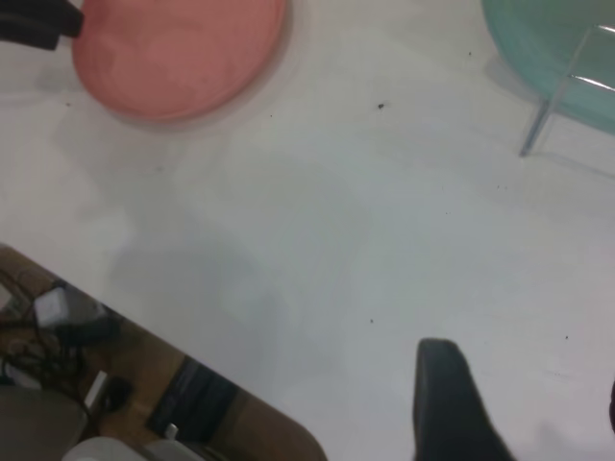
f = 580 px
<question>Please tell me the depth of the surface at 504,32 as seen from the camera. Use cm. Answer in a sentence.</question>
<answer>I'd estimate 40.6 centimetres.</answer>
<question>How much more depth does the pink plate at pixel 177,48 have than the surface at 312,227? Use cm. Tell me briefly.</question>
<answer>About 9.0 centimetres further away.</answer>
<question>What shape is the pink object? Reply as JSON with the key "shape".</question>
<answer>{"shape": "round"}</answer>
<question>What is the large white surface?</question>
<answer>A tabletop</answer>
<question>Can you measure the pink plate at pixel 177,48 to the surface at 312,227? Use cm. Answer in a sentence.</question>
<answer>That's roughly 22.6 centimetres.</answer>
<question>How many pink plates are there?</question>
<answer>There is one pink plate.</answer>
